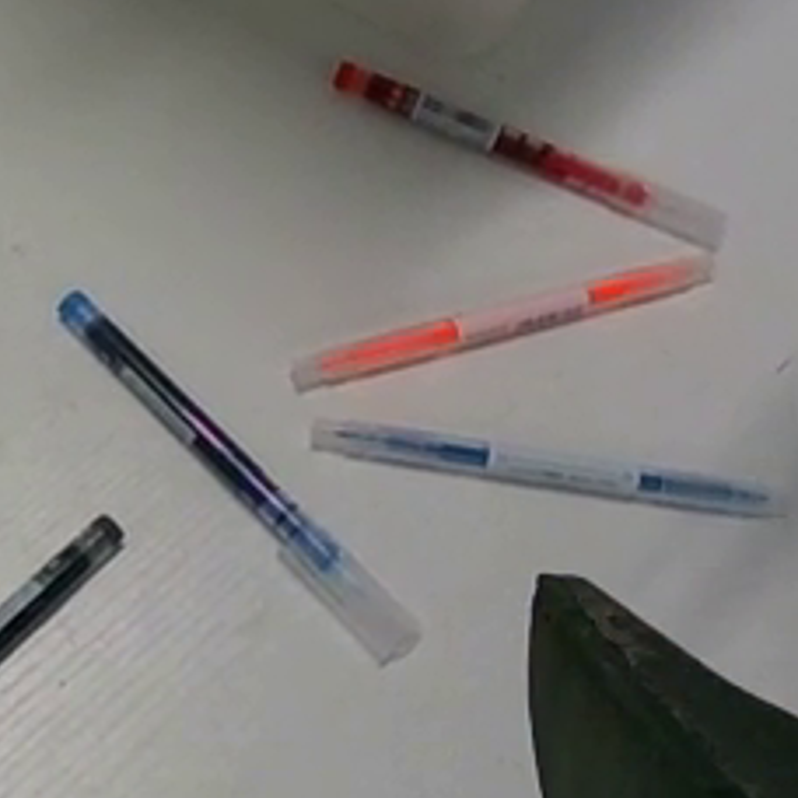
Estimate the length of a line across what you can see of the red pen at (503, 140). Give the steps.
Real span: about 14.3 cm
Edge pixels: (336, 70), (723, 233)
Span in the image = sqrt((723 - 336)^2 + (233 - 70)^2) = 420 px
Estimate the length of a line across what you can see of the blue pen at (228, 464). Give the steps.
Real span: about 14.3 cm
Edge pixels: (68, 295), (405, 651)
Span in the image = sqrt((405 - 68)^2 + (651 - 295)^2) = 490 px
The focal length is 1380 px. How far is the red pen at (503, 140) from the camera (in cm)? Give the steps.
Depth = focal length * real span / span in the image = 1380 * 14.3 / 420 = 47.0 cm
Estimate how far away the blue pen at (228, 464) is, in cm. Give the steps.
Depth = focal length * real span / span in the image = 1380 * 14.3 / 490 = 40.3 cm
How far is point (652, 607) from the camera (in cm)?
41.2
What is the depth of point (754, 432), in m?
0.443
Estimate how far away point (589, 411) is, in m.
0.434
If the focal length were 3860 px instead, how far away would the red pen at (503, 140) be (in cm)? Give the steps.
Depth = focal length * real span / span in the image = 3860 * 14.3 / 420 = 131.4 cm
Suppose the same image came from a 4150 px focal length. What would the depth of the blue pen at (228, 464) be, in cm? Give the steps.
Depth = focal length * real span / span in the image = 4150 * 14.3 / 490 = 121.1 cm
